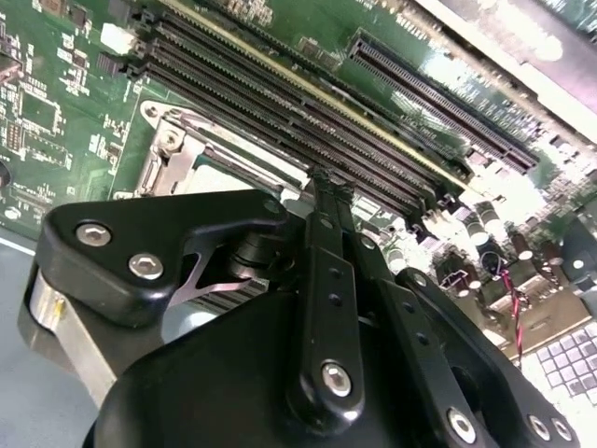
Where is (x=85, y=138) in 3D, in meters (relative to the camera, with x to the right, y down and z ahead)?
(-0.098, -0.039, 0.171)

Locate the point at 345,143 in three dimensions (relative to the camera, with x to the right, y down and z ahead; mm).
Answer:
(21, -34, 159)

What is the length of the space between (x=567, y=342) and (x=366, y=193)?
0.381 ft

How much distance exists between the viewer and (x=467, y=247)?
0.628ft

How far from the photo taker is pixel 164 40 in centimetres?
13.6

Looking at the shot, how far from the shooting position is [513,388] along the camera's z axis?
3.27 inches

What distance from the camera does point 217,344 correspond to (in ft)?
0.219

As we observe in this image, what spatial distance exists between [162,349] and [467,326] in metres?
0.081

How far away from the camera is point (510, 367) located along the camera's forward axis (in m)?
0.091

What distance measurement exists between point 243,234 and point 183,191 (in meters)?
0.083

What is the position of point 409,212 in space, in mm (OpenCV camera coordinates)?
(53, -5, 174)

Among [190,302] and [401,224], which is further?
[190,302]

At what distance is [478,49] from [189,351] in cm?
7.7

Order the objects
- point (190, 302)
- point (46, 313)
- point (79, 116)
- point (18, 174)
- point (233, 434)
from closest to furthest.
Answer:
point (233, 434) < point (46, 313) < point (79, 116) < point (18, 174) < point (190, 302)

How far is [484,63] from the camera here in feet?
0.237

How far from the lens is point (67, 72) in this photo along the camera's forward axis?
0.498 ft

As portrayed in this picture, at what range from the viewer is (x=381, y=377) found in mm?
76

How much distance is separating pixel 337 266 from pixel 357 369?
0.105 feet

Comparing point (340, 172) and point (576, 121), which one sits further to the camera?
point (340, 172)

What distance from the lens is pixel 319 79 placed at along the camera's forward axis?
0.432 ft

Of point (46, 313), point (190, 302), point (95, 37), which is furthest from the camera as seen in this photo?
point (190, 302)

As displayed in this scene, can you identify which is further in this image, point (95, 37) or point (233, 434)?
point (95, 37)

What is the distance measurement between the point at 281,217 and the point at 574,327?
0.500 feet
